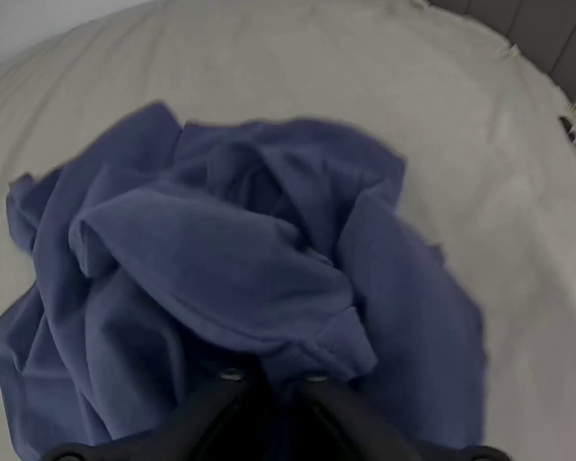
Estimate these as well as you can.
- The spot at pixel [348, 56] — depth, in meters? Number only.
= 0.293
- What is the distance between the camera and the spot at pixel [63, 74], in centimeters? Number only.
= 27.5
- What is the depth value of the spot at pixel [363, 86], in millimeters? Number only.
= 256
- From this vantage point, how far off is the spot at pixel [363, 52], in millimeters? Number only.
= 305
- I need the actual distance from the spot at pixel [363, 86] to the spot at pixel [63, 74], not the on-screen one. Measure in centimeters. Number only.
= 42.1
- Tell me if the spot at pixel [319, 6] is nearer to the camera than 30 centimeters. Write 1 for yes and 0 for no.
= 0
